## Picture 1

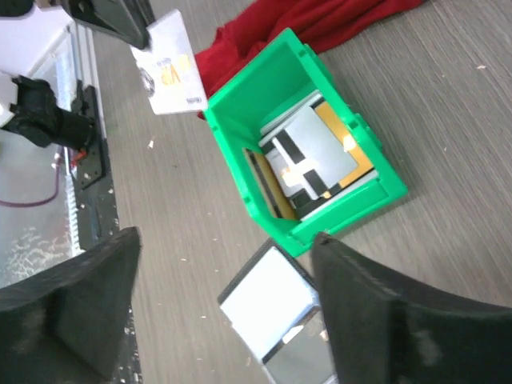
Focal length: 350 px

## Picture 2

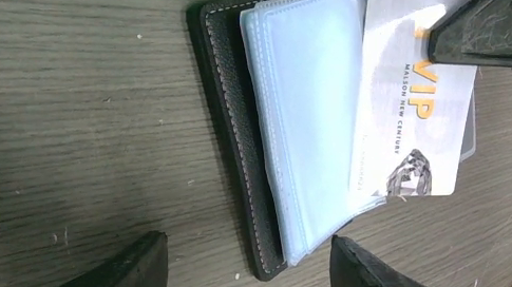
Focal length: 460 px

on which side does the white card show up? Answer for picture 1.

Left

